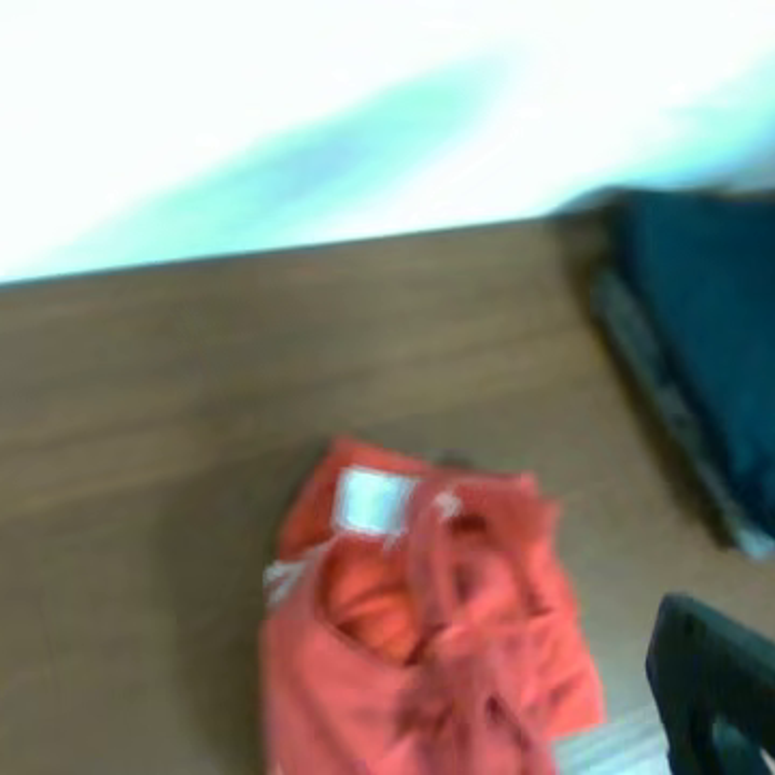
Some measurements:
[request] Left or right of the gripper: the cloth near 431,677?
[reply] Right.
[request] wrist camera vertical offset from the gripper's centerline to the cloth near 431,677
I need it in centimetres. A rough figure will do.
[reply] Down by 22 centimeters.
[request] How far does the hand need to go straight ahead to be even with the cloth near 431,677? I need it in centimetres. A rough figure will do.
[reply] 19 centimeters.
